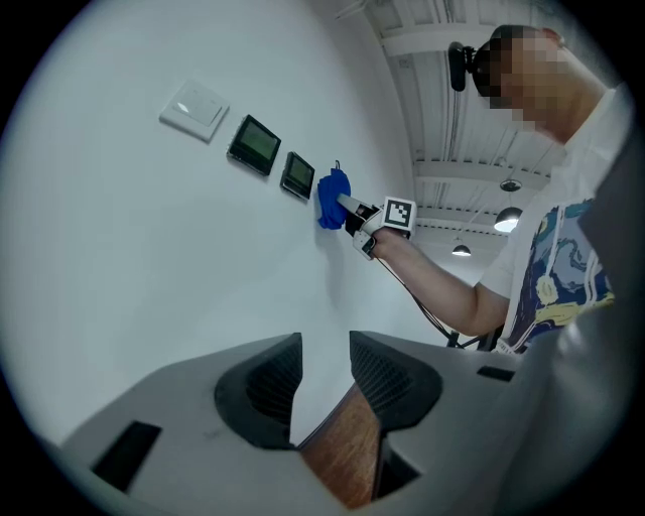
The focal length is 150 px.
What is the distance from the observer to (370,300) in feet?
3.312

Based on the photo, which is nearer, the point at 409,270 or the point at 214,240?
the point at 214,240

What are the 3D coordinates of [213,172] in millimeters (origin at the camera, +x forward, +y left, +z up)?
(190, 174, 133)

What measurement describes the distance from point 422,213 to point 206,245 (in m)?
4.698

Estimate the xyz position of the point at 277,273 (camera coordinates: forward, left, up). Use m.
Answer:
(0.332, 0.104, -0.037)

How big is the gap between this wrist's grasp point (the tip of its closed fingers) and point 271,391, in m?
0.062

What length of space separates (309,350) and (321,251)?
1.130 feet

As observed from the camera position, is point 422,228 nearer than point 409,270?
No

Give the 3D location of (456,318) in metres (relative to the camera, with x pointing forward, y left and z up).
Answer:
(0.243, -0.273, -0.128)

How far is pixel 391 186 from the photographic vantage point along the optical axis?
3.804ft

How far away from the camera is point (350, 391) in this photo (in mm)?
1095

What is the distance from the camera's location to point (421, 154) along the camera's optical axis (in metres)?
1.892

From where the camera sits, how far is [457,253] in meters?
3.356

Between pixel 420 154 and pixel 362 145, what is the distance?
218.6 centimetres

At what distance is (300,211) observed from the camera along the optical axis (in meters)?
0.365

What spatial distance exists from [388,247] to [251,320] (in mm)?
333

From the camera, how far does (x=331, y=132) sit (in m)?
0.409

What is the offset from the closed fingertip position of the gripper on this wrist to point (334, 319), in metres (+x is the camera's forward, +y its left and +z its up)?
(0.481, -0.034, -0.202)

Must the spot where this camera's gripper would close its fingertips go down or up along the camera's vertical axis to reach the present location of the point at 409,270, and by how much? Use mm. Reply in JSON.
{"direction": "up", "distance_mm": 25}

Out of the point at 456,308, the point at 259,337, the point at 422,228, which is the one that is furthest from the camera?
the point at 422,228

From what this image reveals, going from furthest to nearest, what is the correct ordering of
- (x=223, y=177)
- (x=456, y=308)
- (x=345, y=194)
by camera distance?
(x=345, y=194) → (x=456, y=308) → (x=223, y=177)

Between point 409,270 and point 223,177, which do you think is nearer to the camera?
point 223,177

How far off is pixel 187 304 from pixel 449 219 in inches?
188.49

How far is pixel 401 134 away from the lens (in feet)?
4.048

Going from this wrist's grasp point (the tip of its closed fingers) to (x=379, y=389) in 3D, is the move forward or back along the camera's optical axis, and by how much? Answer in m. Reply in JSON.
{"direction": "back", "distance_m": 0.046}

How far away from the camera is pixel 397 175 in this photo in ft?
4.467

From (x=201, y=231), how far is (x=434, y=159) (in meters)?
3.018
